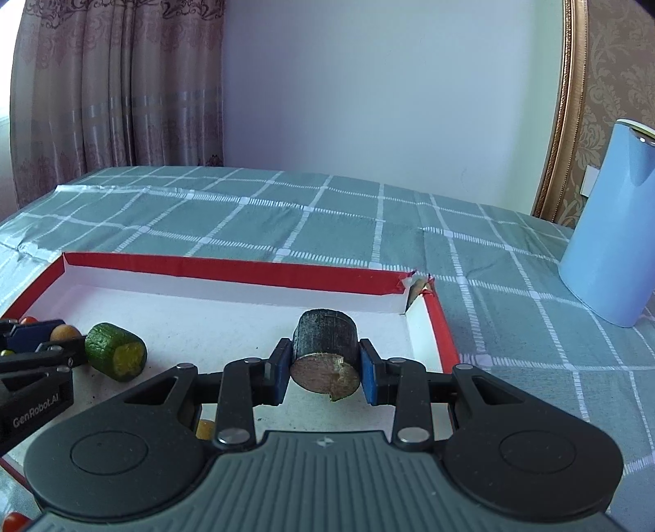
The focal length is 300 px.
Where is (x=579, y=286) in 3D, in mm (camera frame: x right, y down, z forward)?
(314, 16, 280)

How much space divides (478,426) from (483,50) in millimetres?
1022

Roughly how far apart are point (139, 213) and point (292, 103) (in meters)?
0.859

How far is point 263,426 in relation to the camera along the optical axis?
15.0 cm

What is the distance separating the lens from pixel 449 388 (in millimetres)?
85

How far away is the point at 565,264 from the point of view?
12.34 inches

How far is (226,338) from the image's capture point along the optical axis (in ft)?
0.655

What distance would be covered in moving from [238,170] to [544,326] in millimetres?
545

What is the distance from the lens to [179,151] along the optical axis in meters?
1.080

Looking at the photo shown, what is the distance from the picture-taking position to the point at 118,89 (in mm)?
680

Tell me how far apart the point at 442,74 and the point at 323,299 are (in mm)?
898

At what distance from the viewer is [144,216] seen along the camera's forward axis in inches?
13.97

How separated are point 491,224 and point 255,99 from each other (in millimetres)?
1031

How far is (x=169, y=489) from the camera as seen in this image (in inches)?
1.49

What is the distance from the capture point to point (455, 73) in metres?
0.729

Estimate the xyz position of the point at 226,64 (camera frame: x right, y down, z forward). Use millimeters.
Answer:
(-415, -876, 1018)

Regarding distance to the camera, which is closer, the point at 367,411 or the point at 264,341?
the point at 367,411

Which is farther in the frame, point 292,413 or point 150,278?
point 150,278

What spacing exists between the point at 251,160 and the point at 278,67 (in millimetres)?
414

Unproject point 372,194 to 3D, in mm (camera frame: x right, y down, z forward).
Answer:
(76, -127, 476)

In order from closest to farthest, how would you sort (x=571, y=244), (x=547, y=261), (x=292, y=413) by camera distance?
(x=292, y=413), (x=571, y=244), (x=547, y=261)

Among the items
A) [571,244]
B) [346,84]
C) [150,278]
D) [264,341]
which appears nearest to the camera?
[264,341]
